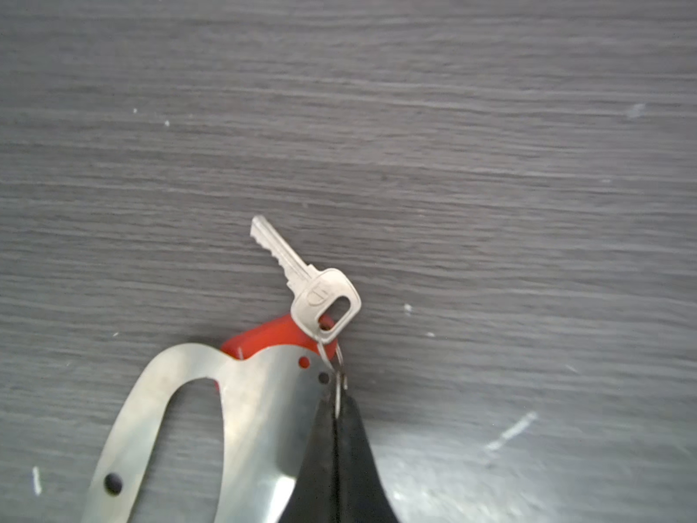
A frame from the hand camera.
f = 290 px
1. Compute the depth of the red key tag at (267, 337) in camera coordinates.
0.111 m or so.
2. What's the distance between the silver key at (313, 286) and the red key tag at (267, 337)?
Approximately 0.025 m.
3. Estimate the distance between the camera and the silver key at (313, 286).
0.112 m from the camera.
